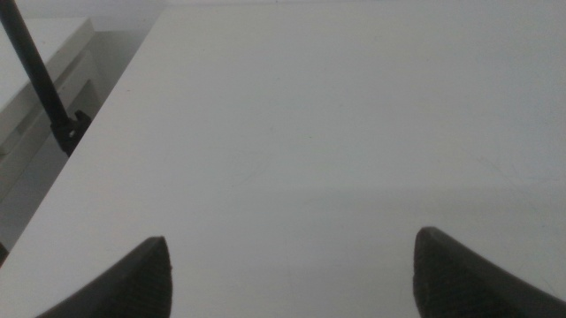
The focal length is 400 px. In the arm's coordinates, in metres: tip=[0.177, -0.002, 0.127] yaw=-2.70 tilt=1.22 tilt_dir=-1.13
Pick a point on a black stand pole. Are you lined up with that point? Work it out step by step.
Black stand pole: pixel (40, 84)
Spot straight below the gripper: below the image
Offset right in the image ≈ -0.247 m
Offset up in the image ≈ 0.286 m
Image right, in the arm's axes = (cos(yaw), sin(yaw)) = (cos(-2.70), sin(-2.70)) = (-0.904, -0.427)
Image up, in the arm's axes = (-sin(yaw), cos(yaw)) = (0.427, -0.904)
Move = offset right × image right + offset up × image up = -0.247 × (-0.904, -0.427) + 0.286 × (0.427, -0.904) = (0.345, -0.153) m
Goal = tip + move = (0.177, -0.002) + (0.345, -0.153) = (0.522, -0.155) m
Distance to move = √(0.345² + (-0.153)²) = 0.377 m
Lined up (within 0.02 m)? 0.377 ≥ 0.02, so no
